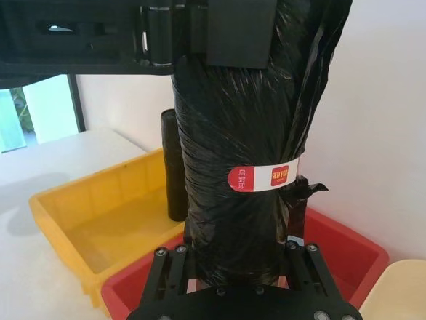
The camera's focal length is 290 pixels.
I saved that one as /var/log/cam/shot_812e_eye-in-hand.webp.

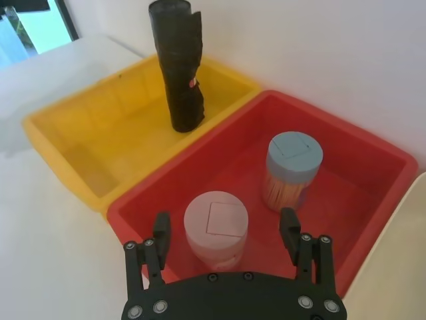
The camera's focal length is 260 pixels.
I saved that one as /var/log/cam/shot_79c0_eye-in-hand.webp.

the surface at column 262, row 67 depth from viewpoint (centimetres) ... 34
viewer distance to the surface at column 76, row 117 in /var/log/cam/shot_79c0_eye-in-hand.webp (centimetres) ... 35
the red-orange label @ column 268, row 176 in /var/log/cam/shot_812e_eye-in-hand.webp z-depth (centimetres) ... 10
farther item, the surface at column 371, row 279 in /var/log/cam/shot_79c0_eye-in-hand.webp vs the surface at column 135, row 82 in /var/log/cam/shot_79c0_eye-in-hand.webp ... surface at column 135, row 82 in /var/log/cam/shot_79c0_eye-in-hand.webp
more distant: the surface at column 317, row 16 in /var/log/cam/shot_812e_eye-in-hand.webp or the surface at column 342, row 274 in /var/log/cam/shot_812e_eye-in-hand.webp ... surface at column 342, row 274 in /var/log/cam/shot_812e_eye-in-hand.webp
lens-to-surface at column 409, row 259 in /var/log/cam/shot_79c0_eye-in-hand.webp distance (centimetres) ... 25
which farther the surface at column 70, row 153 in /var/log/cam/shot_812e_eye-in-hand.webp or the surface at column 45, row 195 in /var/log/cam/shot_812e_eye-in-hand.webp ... surface at column 70, row 153 in /var/log/cam/shot_812e_eye-in-hand.webp
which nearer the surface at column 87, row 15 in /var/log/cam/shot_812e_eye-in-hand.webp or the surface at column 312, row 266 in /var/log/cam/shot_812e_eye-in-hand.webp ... surface at column 87, row 15 in /var/log/cam/shot_812e_eye-in-hand.webp
